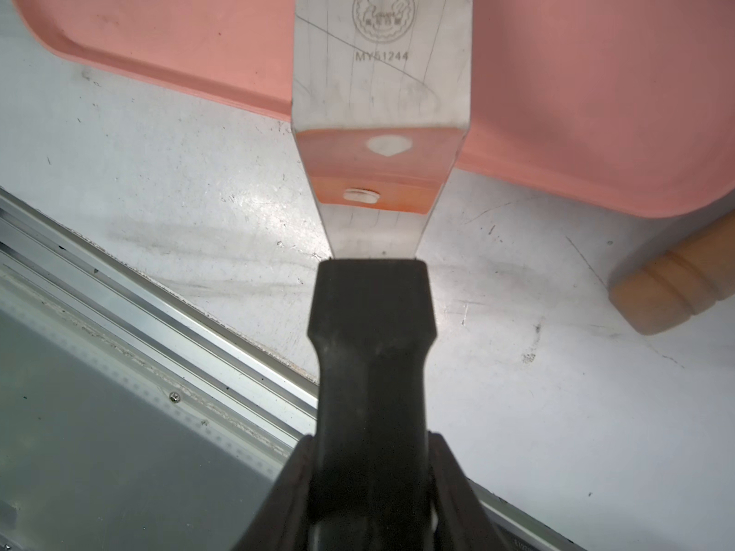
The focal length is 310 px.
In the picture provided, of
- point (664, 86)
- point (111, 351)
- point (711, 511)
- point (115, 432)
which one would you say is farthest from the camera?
point (115, 432)

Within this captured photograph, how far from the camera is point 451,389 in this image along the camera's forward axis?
207 millimetres

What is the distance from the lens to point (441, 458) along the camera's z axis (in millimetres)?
80

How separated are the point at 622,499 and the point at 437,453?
22.0 centimetres

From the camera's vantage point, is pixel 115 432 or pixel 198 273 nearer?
pixel 198 273

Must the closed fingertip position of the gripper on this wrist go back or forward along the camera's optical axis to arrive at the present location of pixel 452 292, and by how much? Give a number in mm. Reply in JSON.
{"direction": "forward", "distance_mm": 91}

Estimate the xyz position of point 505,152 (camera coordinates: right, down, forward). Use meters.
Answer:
(0.070, -0.058, 0.155)

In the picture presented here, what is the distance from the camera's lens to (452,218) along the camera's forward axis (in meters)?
0.172

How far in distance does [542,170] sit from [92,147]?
28.2 cm

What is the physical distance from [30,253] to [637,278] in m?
0.422

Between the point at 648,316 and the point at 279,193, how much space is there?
204 mm

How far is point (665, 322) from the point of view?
0.140 meters

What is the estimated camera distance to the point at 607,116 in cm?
14.1

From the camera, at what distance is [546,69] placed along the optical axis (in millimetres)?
141

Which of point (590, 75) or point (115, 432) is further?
point (115, 432)

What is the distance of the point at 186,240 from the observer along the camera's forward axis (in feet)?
0.715

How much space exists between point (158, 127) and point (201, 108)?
0.034 metres

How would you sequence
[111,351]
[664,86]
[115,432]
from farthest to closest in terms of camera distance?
[115,432] → [111,351] → [664,86]

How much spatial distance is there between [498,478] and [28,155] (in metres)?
0.403

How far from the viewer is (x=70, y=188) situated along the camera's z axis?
0.744 ft

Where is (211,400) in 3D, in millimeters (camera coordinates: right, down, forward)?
(-132, 98, 263)

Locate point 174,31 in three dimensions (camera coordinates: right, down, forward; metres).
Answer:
(-0.107, -0.127, 0.173)

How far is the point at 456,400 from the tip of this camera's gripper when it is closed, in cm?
13.1

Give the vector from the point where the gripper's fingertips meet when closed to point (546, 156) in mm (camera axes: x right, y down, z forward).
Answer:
(87, -106, 56)

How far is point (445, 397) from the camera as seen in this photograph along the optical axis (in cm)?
21.1

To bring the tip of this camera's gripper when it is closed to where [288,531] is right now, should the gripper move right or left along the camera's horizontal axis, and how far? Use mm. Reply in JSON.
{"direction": "left", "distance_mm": 18}

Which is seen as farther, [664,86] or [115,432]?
[115,432]
